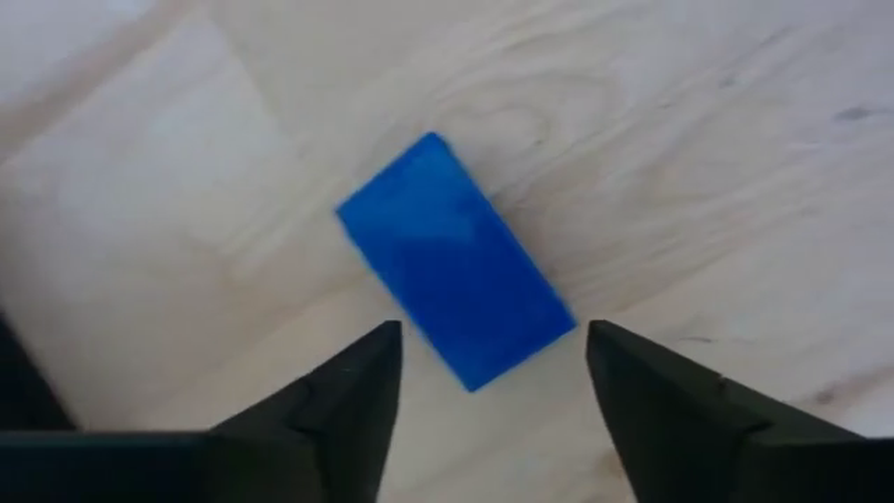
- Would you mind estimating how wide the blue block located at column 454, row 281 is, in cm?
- The real width of the blue block located at column 454, row 281 is roughly 3.3 cm.
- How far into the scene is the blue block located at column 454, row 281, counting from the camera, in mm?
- From the lens, the blue block located at column 454, row 281 is about 112 mm away.
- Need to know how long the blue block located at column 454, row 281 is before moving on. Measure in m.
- Physically, the blue block located at column 454, row 281 is about 0.059 m in length.
